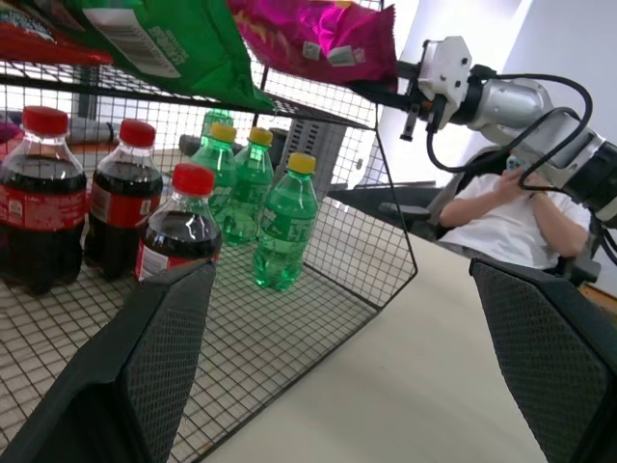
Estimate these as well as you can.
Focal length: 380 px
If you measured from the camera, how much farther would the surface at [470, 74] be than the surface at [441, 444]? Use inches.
Around 2.3 inches
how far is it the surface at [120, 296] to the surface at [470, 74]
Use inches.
Around 15.5 inches
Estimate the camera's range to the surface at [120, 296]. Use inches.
Around 13.9 inches
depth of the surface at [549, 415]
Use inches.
Around 2.7 inches
